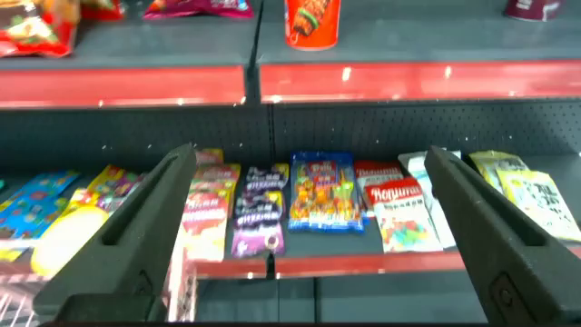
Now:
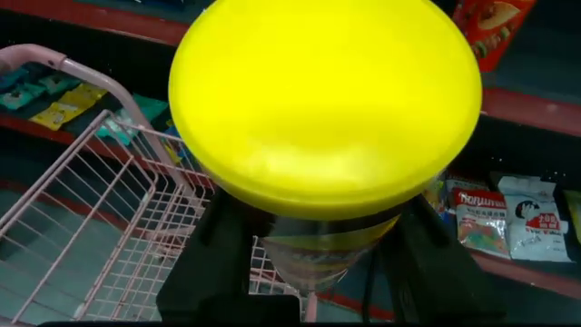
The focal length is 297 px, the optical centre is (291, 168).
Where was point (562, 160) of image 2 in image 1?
[460, 125]
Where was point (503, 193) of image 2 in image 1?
[415, 177]
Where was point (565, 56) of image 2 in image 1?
[413, 14]
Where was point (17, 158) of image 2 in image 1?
out of view
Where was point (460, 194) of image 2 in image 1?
[373, 192]
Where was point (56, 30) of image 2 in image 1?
out of view
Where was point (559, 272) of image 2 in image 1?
hidden
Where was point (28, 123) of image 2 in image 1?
out of view
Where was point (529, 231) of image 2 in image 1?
hidden
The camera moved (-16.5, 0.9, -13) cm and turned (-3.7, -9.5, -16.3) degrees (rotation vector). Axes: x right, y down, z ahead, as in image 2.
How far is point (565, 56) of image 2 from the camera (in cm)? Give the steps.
Match in image 1: (413, 14)
Lens distortion: small
Without the rotation = (413, 14) rotated by (3.7, 9.5, 16.3) degrees = (529, 26)
Disparity in x = 529 - 565 = -36 px
Pixels from centre = 529 - 291 = 238 px
Depth = (focal length * move right - pixels from centre * move ahead) / disparity = (297 * (-16.5) - 238 * (-13)) / (-36) = (-4900.5 - (-3094)) / (-36) = -1806.5 / (-36) = 50.2 cm
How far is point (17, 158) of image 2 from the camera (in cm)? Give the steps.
Match in image 1: out of view, so can't triangulate
Depth: about 131.7 cm
